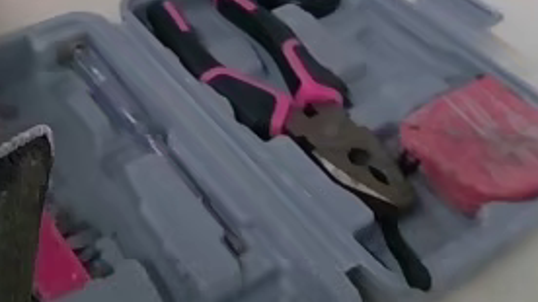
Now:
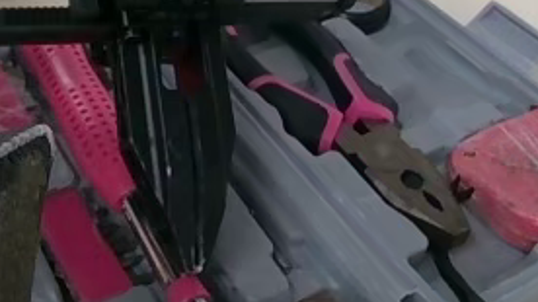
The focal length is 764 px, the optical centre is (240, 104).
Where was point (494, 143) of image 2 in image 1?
[438, 115]
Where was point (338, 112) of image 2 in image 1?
[288, 97]
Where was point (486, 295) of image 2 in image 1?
[428, 262]
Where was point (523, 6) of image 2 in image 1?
out of view
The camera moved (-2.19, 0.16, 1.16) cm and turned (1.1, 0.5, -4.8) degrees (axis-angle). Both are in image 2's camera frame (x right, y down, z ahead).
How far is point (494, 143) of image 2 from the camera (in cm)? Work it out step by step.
In image 1: (438, 115)
Lens distortion: small
With the camera's turn undone = (438, 115) rotated by (-1.1, -0.5, 4.8) degrees = (429, 146)
Disparity in x = 429 - 494 = -65 px
Pixels from centre = 429 - 240 = 189 px
Depth = (focal length × move right - pixels from centre × move ahead) / disparity = (764 × (-2.19) - 189 × 1.16) / (-65) = (-1673.16 - 219.24) / (-65) = -1892.4 / (-65) = 29.1 cm
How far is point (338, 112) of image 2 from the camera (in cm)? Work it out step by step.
In image 1: (288, 97)
Lens distortion: small
With the camera's turn undone = (288, 97) rotated by (-1.1, -0.5, 4.8) degrees = (281, 115)
Disparity in x = 281 - 338 = -57 px
Pixels from centre = 281 - 240 = 41 px
Depth = (focal length × move right - pixels from centre × move ahead) / disparity = (764 × (-2.19) - 41 × 1.16) / (-57) = (-1673.16 - 47.56) / (-57) = -1720.72 / (-57) = 30.2 cm
